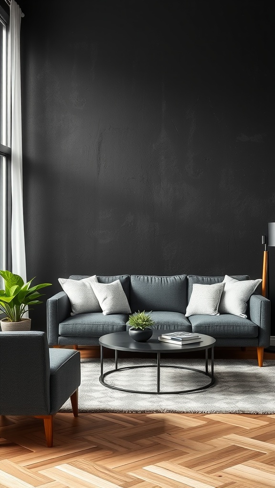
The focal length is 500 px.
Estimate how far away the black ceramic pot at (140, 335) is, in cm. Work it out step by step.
Edge pixels: (128, 333), (152, 333)
Physical size ≈ 19.8 cm
Size in the image = 152 - 128 = 24 px
Depth = focal length · physical size / size in the image = 500 · 19.8 / 24 = 412.5 cm
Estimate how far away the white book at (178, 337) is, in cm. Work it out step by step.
Edge pixels: (160, 336), (199, 336)
Physical size ≈ 31.9 cm
Size in the image = 199 - 160 = 39 px
Depth = focal length · physical size / size in the image = 500 · 31.9 / 39 = 409.0 cm
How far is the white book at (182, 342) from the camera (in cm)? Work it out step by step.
Edge pixels: (158, 340), (201, 340)
Physical size ≈ 35.6 cm
Size in the image = 201 - 158 = 43 px
Depth = focal length · physical size / size in the image = 500 · 35.6 / 43 = 414.0 cm
